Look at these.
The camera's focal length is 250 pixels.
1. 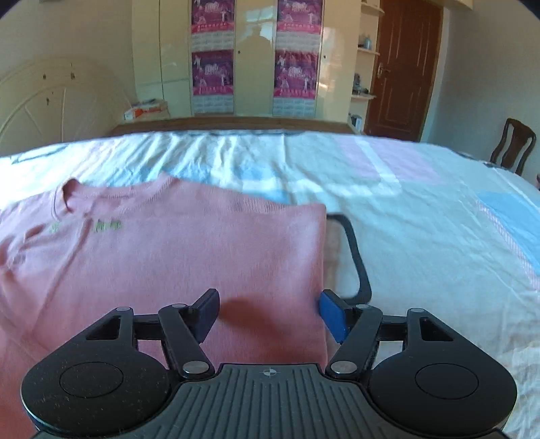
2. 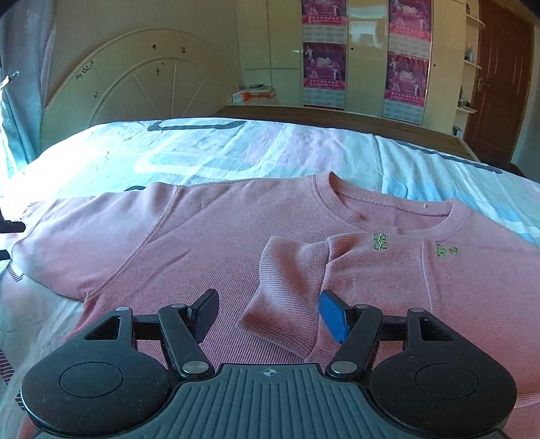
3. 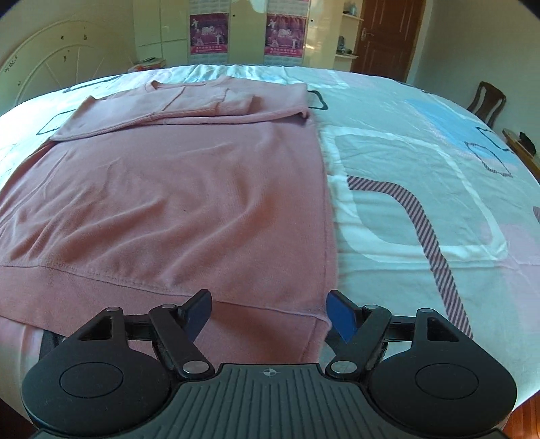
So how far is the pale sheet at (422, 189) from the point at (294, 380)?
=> 0.309 m
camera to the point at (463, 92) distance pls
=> 1.779 m
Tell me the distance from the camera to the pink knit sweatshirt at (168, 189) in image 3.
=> 0.240 m
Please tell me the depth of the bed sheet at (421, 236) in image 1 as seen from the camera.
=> 0.228 m
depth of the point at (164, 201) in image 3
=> 0.229 m
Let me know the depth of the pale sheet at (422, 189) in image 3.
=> 0.280 m
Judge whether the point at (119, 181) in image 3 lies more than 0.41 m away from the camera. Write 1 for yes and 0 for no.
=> 0
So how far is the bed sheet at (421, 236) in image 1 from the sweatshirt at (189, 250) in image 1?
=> 0.227 m
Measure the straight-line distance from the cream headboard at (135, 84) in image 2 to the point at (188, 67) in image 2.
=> 0.524 m
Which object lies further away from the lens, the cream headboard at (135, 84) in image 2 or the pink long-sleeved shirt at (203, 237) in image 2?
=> the cream headboard
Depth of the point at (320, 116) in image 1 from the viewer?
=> 2.226 m
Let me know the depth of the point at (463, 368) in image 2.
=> 0.045 m
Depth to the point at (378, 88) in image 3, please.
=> 0.557 m
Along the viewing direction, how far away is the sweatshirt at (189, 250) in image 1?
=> 0.205 m
